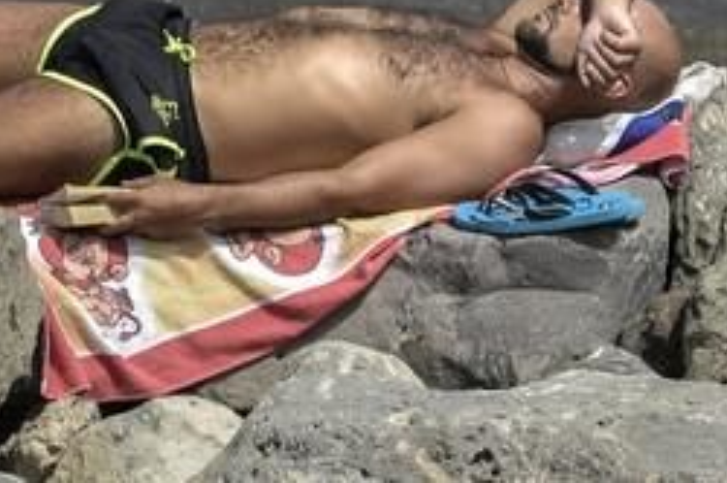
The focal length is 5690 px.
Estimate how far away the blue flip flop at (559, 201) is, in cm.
1076.0
